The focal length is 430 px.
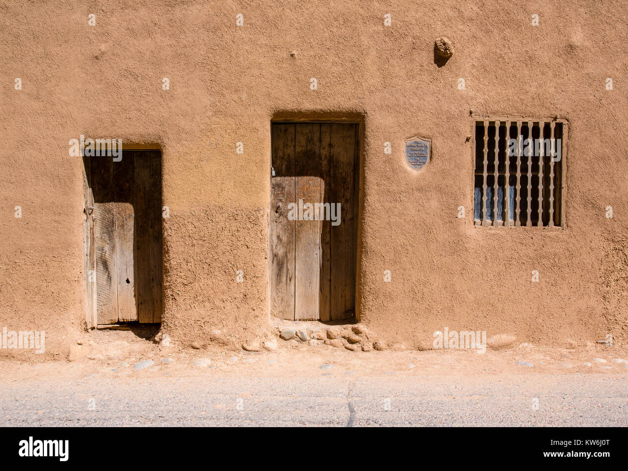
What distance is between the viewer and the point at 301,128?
4.74 meters

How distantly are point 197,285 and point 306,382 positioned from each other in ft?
5.12

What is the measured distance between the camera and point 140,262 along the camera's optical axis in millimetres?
4704

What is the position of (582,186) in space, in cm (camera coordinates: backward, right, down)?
(-462, 290, -52)

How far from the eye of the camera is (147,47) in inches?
173

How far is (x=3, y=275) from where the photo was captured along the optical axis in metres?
4.35

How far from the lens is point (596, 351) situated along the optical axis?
4572 millimetres

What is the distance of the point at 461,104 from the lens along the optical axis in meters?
4.53

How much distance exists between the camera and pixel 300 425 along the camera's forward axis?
288 cm

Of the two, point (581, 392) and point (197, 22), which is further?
point (197, 22)

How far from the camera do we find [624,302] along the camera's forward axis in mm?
4650

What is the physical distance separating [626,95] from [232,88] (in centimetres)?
422

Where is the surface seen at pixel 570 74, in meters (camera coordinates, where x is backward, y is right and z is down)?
(-4.59, 2.76, -1.73)

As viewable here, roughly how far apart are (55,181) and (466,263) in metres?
4.34

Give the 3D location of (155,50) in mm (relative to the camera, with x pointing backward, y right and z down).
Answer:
(-4399, -1630, -1901)

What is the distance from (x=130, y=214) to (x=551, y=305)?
15.3 feet

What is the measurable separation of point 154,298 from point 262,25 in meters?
3.14

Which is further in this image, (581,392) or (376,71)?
(376,71)

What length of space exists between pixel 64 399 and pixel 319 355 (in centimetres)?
229

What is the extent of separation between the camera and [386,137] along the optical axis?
4.49 meters
